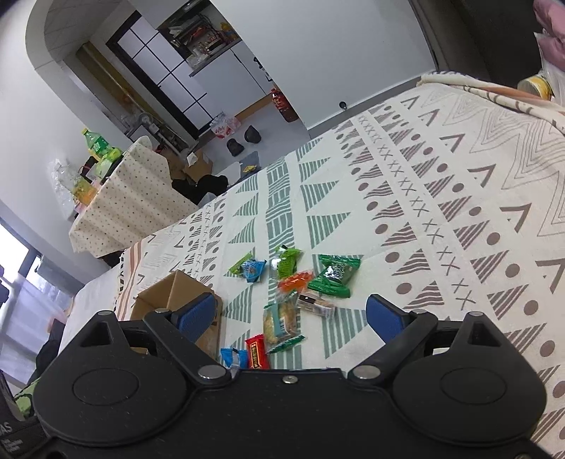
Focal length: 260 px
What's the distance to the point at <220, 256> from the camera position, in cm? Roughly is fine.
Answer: 51 cm
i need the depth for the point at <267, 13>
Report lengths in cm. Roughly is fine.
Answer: 98 cm
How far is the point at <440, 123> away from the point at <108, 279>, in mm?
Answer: 1183 mm
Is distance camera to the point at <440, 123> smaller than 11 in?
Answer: no
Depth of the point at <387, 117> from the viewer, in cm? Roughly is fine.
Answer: 46 cm
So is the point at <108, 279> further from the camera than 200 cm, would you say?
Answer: no
